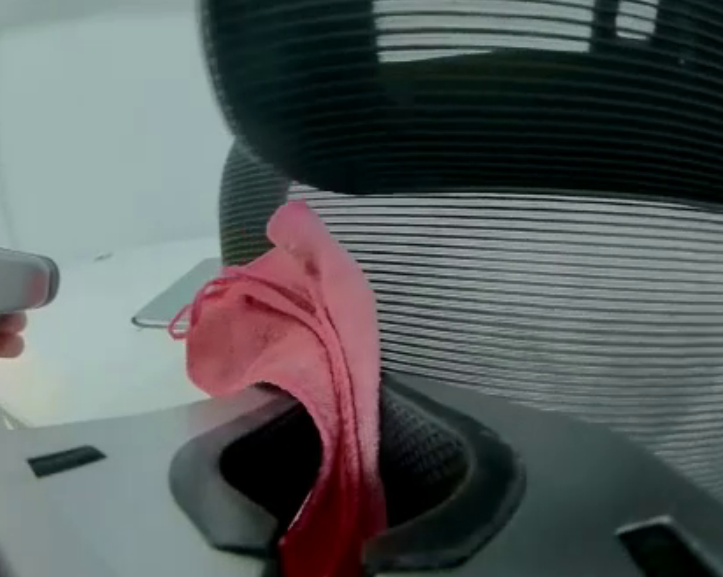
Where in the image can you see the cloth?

<306, 323>

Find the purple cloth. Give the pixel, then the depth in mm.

No purple cloth visible.

